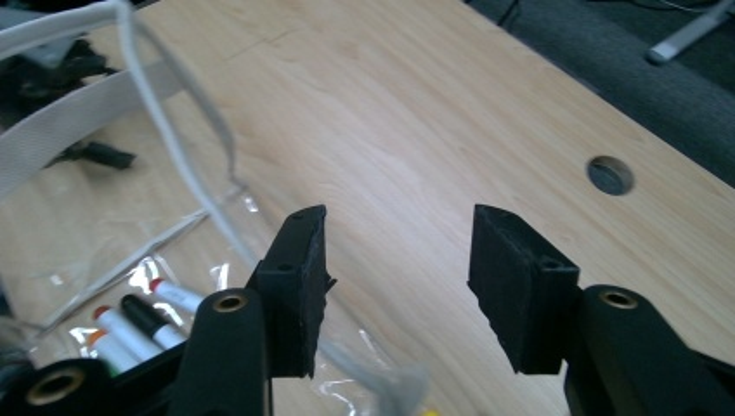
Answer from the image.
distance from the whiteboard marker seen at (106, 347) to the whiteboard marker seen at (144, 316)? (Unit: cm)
Approximately 3.4 cm.
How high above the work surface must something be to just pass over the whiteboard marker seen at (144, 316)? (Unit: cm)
Approximately 1.7 cm.
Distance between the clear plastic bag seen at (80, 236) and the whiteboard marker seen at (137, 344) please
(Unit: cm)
Approximately 13.0 cm.
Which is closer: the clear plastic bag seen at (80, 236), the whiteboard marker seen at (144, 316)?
The whiteboard marker.
